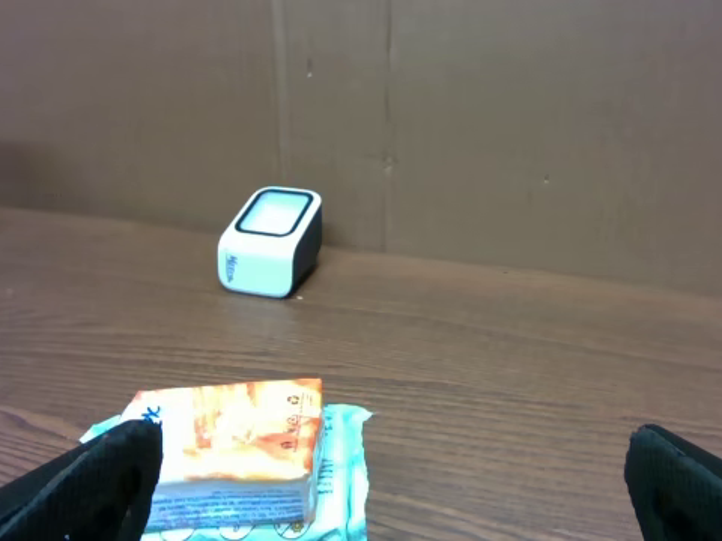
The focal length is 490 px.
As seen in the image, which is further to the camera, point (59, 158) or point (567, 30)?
point (59, 158)

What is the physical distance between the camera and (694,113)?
48.1 cm

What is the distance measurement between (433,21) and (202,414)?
49.4 centimetres

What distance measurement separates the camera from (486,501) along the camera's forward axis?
300 millimetres

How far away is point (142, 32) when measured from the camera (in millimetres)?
647

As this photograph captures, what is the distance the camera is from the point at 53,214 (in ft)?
2.616

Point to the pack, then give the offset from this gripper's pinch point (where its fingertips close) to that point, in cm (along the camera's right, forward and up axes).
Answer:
(238, 429), offset (-5.0, 8.1, -2.2)

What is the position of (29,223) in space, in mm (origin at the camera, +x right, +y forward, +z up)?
(-494, 761, 71)

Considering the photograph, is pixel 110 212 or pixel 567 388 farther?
pixel 110 212

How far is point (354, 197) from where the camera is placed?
0.643m

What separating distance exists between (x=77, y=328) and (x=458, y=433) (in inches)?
14.78

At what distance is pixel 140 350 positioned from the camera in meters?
0.453

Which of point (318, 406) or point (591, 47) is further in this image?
point (591, 47)

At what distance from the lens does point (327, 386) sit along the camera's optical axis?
40.4 cm

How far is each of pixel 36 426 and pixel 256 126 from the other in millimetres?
422

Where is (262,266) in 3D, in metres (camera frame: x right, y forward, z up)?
(-0.103, 0.527, 0.004)

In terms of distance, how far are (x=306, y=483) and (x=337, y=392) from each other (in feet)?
0.783

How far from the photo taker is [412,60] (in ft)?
1.809
